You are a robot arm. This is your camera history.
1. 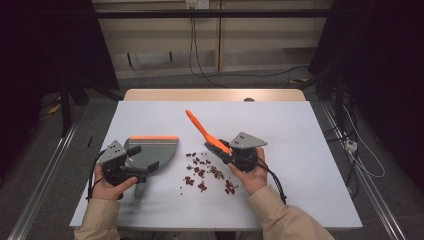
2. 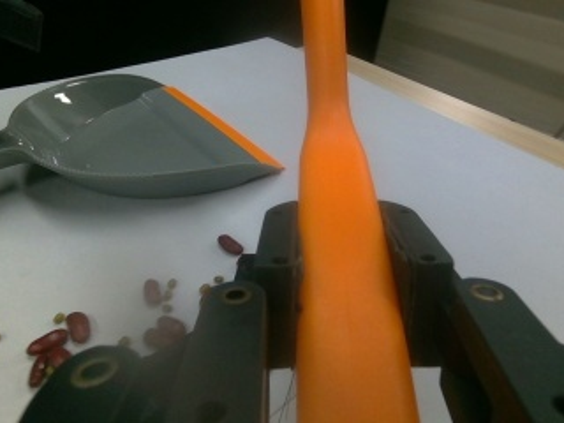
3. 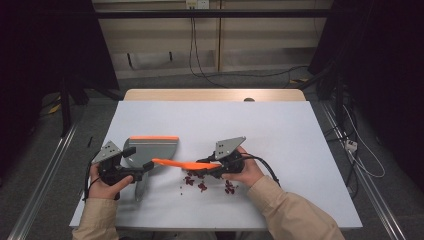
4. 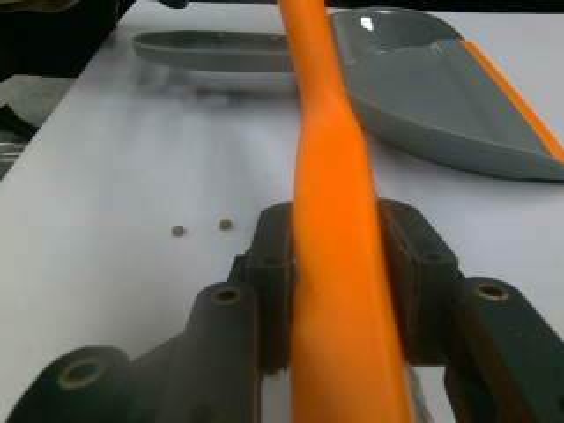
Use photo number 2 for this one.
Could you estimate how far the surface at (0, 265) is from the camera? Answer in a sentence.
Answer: From where the picture was taken, the surface at (0, 265) is about 213mm away.
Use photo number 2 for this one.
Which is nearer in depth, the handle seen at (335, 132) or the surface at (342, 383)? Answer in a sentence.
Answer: Between the handle seen at (335, 132) and the surface at (342, 383), the one closer to the camera is the surface at (342, 383).
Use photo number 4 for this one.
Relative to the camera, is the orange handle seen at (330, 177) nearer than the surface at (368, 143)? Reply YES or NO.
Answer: YES
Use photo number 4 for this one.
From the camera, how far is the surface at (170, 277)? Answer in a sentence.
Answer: The camera is separated from the surface at (170, 277) by 158mm.
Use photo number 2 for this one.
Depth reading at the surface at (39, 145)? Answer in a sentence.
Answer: The photo places the surface at (39, 145) at a depth of 263mm.
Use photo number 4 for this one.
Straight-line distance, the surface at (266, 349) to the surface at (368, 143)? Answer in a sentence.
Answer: The surface at (266, 349) and the surface at (368, 143) are 168mm apart.
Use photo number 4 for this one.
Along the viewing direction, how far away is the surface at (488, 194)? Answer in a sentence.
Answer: The surface at (488, 194) sits 191mm from the camera.
